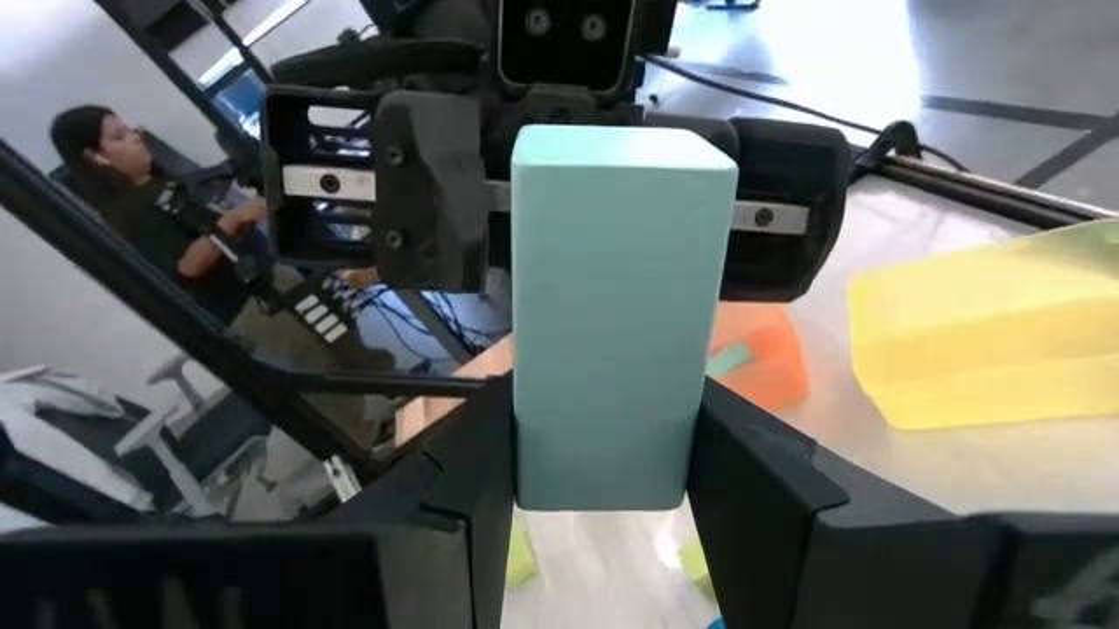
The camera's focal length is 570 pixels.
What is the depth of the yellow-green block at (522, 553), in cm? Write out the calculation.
True size ≈ 5.0 cm
Opposite edges: (520, 583), (524, 529)
Size in the image = √((524 - 520)² + (583 - 529)²) = 54 px
Depth = focal length × true size / size in the image = 570 × 5.0 / 54 = 52.8 cm
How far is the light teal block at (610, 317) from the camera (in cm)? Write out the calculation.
True size ≈ 3.1 cm
Opposite edges: (514, 317), (712, 317)
Size in the image = 712 - 514 = 198 px
Depth = focal length × true size / size in the image = 570 × 3.1 / 198 = 8.9 cm
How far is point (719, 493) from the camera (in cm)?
9.3
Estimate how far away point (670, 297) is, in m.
0.09
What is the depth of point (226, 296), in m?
1.77
